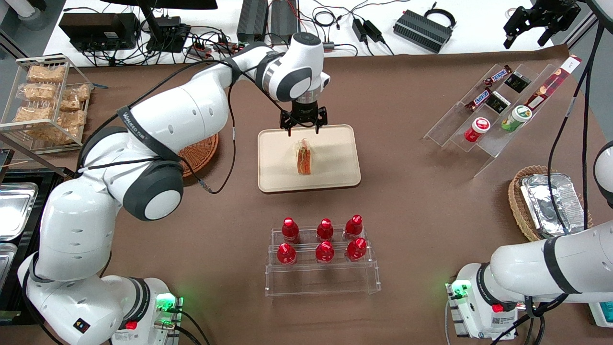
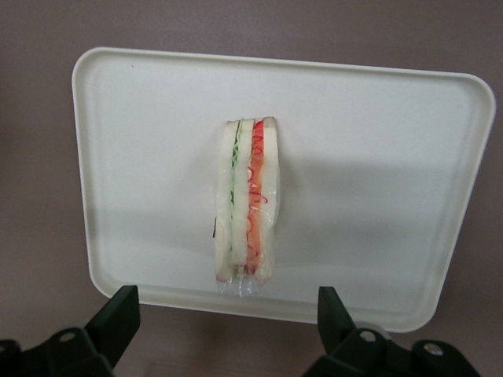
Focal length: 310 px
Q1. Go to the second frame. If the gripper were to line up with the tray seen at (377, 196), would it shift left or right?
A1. right

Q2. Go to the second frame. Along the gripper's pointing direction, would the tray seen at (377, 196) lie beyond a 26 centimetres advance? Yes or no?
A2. no

